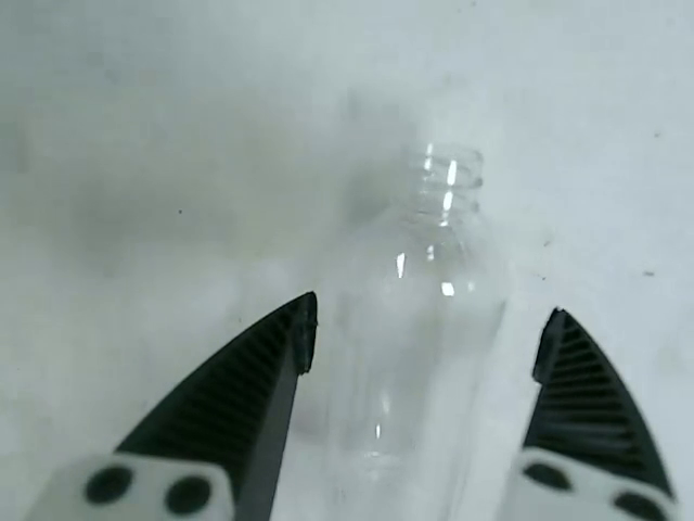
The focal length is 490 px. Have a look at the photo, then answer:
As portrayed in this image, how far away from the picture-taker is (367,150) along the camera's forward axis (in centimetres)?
13.5

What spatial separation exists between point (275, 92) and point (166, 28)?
31mm

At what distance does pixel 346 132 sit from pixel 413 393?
87 mm

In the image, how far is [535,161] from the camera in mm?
137

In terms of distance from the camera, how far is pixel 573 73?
0.130 m

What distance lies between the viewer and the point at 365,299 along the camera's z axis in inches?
5.94

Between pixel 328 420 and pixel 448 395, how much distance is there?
0.137 feet

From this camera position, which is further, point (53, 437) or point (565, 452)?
point (53, 437)

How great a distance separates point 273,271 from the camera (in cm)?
14.7

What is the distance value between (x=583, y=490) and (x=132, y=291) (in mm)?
129

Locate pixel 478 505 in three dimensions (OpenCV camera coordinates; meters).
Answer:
(0.045, 0.090, 0.182)

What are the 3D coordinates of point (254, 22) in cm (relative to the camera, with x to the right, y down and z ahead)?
(-2.6, -6.0, 12.4)

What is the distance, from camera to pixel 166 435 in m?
0.086

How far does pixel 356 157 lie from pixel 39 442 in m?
0.145

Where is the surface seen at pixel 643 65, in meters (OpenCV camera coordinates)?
(0.076, -0.052, 0.130)

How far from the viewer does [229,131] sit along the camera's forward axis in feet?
0.436

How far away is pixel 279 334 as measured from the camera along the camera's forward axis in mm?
119

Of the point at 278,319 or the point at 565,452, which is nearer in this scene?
the point at 565,452

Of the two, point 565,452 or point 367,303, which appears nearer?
point 565,452

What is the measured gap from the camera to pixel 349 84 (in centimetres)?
13.0

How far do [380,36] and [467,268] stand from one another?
70 millimetres
